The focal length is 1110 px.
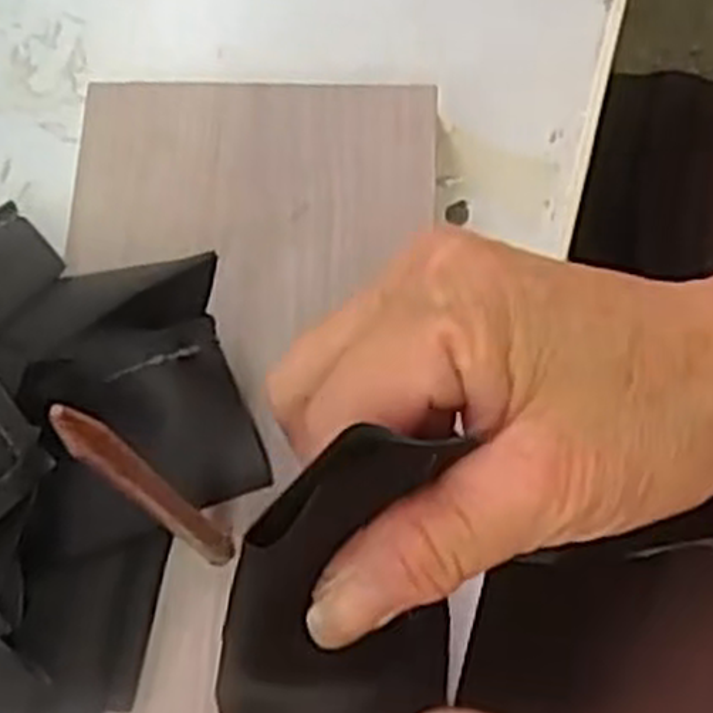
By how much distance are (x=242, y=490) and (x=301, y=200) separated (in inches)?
3.87

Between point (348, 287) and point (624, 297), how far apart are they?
14.2 cm

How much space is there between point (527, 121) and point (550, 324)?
19.1cm

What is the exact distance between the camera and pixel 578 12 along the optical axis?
1.296 feet

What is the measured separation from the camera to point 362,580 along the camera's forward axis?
219mm

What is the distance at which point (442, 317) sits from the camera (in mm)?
210

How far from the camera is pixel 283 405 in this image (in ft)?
0.784

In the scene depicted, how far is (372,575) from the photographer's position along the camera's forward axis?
0.219 metres

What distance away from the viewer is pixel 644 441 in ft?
0.698

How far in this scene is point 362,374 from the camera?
0.216 metres

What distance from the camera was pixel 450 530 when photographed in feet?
0.705

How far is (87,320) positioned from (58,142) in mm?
98

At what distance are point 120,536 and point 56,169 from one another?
137mm

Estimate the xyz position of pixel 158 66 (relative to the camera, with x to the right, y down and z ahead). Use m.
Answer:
(-0.071, -0.104, 0.389)

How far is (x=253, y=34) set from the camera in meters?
0.389

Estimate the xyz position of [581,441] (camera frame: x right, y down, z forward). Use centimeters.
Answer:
(4.2, 1.6, 21.0)

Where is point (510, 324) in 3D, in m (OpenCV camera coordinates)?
(0.029, -0.006, 0.210)
